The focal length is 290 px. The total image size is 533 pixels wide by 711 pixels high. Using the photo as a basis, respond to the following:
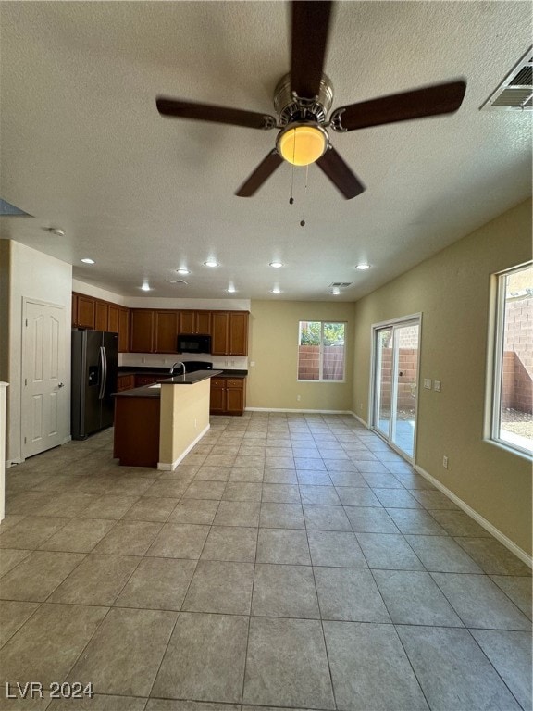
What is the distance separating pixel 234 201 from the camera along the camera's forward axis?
7.80ft

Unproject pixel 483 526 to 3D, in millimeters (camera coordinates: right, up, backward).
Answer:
(1876, -1476, -2537)

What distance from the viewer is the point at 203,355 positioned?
23.3ft

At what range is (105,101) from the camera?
144cm

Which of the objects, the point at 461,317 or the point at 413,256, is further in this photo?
the point at 413,256

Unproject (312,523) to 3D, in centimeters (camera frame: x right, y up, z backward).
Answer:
(40, -145, -254)

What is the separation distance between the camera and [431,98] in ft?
3.49

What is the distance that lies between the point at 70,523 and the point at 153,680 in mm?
1601

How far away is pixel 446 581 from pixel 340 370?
17.7 ft

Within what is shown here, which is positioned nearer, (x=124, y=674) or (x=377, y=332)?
(x=124, y=674)

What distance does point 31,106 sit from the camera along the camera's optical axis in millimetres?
1485

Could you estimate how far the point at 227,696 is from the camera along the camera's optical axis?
1.25 meters

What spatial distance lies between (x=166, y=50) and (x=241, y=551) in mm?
2855

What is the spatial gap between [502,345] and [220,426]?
4.57m

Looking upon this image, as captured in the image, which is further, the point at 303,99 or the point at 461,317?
the point at 461,317

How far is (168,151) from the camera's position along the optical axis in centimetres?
178

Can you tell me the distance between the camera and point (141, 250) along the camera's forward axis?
12.0ft

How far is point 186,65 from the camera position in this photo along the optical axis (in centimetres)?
125

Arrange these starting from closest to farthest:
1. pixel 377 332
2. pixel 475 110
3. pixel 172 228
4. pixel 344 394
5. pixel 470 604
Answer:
pixel 475 110
pixel 470 604
pixel 172 228
pixel 377 332
pixel 344 394

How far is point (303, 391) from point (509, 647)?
568cm

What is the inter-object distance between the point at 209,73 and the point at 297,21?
1.96 ft

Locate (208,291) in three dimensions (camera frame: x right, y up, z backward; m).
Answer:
(-1.22, 1.36, -6.20)

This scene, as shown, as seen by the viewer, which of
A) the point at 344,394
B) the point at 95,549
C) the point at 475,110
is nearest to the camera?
the point at 475,110
